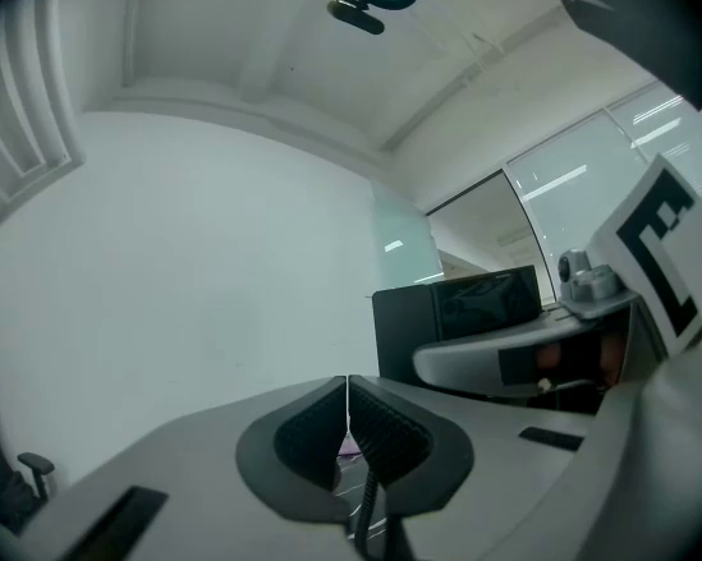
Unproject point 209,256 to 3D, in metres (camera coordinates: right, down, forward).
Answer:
(-0.623, -0.110, 0.731)

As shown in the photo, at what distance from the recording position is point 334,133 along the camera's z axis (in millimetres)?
1761

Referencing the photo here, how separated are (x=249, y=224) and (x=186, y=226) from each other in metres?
0.304

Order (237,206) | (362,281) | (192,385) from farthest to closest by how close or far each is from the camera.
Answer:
1. (362,281)
2. (237,206)
3. (192,385)

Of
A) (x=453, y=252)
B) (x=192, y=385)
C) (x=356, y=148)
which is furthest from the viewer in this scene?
(x=453, y=252)

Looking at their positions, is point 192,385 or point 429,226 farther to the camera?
point 429,226

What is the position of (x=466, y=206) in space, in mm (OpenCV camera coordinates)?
(1459, -947, 2167)

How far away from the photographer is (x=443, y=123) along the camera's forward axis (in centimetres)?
179.3

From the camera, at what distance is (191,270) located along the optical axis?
67.1cm

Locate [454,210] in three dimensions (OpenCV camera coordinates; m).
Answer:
(1.357, -0.927, 2.288)

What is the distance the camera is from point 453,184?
5.606 feet

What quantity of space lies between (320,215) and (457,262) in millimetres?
2587

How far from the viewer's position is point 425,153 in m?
1.986

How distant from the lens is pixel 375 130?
202.7cm

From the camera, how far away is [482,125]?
4.676 feet

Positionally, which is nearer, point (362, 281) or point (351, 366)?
point (351, 366)

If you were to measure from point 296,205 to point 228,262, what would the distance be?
1.743ft

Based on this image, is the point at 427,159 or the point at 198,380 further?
the point at 427,159

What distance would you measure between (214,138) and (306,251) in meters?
0.917

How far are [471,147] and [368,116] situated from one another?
1202 mm

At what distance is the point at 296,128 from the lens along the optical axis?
1.502 m

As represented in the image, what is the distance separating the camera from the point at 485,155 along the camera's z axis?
1.435 m

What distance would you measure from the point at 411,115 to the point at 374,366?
101.88 inches
